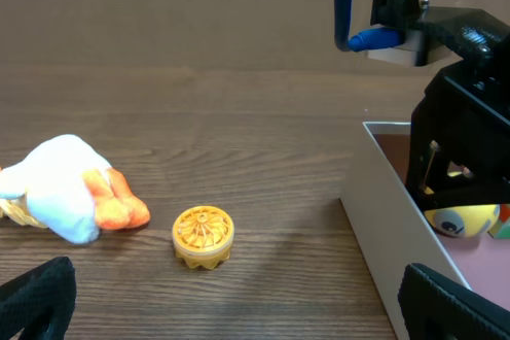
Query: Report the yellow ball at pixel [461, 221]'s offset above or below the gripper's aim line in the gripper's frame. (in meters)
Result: The gripper should go 0.098 metres down.
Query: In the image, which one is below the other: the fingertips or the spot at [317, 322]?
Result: In the image, the spot at [317, 322] is below the fingertips.
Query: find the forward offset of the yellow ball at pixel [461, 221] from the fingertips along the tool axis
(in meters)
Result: 0.155 metres along the approach axis.
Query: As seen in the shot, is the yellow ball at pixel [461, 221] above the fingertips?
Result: Yes.
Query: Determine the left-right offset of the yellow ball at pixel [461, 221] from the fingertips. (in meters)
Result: It's 0.185 metres to the right.
